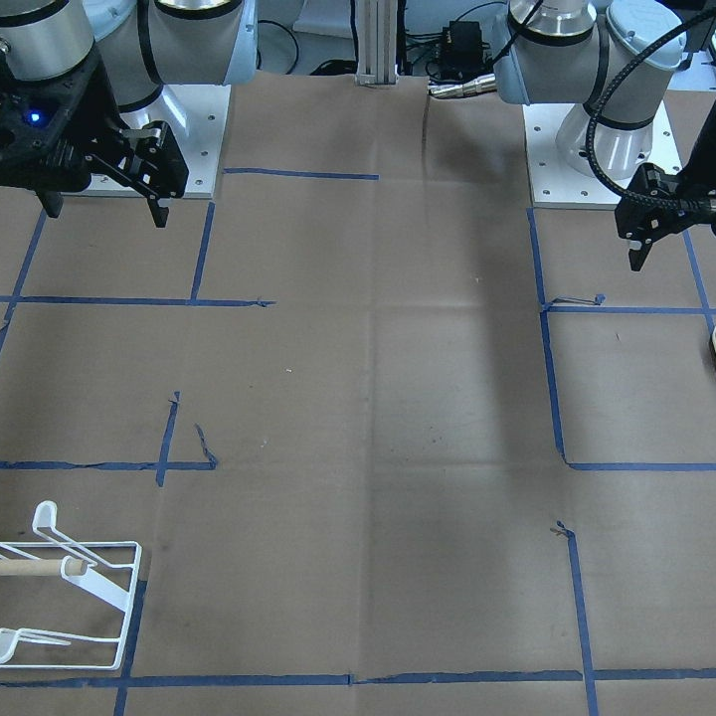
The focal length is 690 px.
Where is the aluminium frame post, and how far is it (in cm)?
(376, 20), 109.0 cm
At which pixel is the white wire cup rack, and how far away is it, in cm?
(41, 623), 74.7 cm
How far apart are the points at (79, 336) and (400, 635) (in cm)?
57.3
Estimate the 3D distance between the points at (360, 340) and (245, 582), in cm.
34.2
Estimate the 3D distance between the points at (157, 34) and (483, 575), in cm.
80.3
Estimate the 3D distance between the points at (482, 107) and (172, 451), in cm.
73.1
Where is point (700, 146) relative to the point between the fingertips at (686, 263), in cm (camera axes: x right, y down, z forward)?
-3.1, -6.9, -10.9
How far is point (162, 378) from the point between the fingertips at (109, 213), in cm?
33.0
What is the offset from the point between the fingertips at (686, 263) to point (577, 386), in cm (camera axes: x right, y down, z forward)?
-2.9, 12.0, 31.0
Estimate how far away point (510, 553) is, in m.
0.808
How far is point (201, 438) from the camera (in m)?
0.863
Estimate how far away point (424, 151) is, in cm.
112.2
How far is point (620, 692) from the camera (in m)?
0.741
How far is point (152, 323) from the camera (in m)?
0.940
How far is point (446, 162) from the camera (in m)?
1.109
